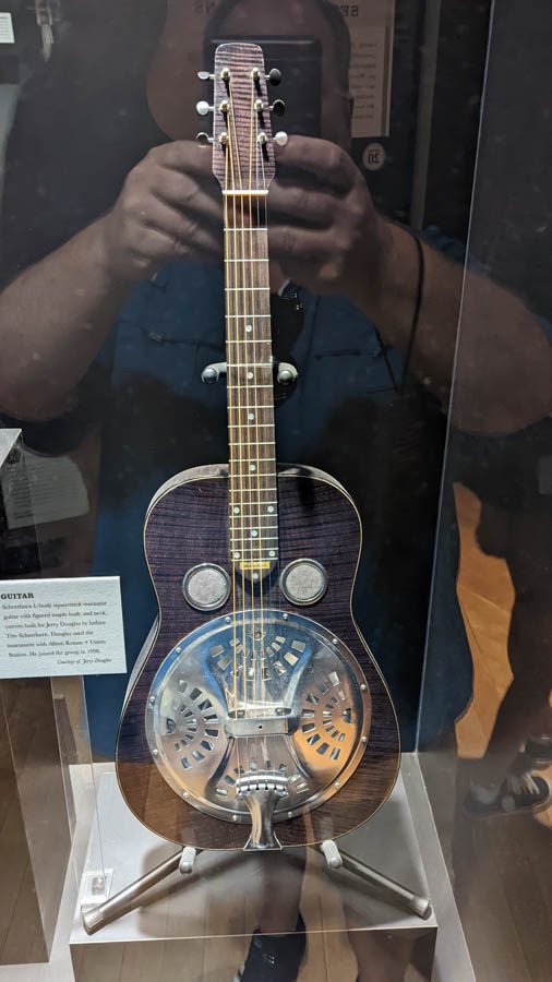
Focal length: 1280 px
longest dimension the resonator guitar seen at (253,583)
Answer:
Best guess, 0.95 meters.
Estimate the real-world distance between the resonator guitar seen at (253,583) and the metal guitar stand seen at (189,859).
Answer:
Best guess: 0.36 meters.
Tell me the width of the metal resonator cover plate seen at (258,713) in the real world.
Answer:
About 0.27 meters across.
